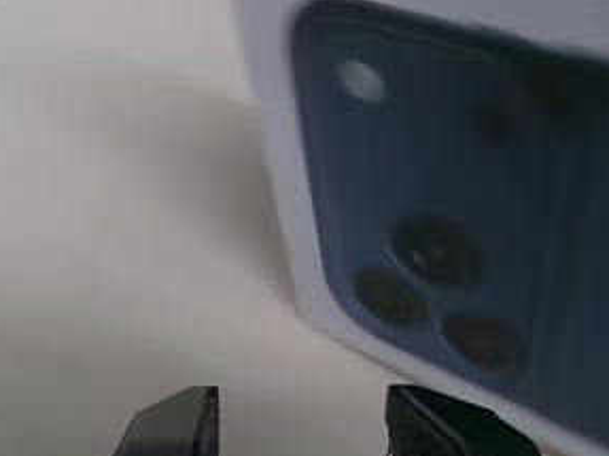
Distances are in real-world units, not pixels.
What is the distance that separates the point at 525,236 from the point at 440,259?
16 mm

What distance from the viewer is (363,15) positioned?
0.349 ft

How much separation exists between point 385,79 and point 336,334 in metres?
0.058

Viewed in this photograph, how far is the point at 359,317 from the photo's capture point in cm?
14.4

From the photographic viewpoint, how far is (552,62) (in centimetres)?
9.5

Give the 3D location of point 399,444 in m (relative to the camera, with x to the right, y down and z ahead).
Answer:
(0.011, 0.025, 0.094)

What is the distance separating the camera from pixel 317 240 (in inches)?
5.46

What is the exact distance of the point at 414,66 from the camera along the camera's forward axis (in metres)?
0.106

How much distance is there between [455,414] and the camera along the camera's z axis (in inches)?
3.31

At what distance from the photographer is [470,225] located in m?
0.115

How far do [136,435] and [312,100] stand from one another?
2.36 inches

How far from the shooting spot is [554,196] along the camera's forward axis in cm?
10.4

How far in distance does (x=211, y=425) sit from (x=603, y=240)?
52 millimetres

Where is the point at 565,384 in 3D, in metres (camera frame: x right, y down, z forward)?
(0.037, 0.023, 0.122)

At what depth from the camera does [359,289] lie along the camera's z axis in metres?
0.139

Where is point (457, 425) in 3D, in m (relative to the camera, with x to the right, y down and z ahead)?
(0.014, 0.019, 0.079)

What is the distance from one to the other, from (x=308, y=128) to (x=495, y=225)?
30 millimetres

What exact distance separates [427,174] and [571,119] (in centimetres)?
2.2
